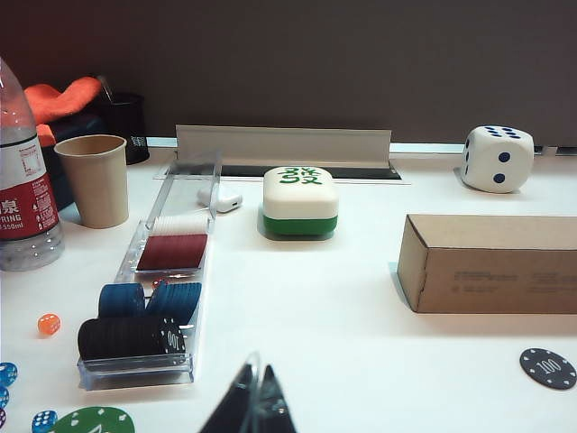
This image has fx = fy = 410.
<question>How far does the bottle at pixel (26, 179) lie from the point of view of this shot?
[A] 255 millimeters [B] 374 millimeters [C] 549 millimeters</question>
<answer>B</answer>
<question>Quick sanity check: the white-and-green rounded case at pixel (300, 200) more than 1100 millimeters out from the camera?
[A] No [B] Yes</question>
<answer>A</answer>
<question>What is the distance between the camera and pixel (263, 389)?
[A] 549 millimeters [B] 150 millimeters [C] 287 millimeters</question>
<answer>C</answer>
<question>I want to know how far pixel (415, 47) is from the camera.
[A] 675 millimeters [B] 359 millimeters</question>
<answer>A</answer>
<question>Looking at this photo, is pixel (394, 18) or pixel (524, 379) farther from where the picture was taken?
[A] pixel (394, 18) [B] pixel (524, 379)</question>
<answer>A</answer>
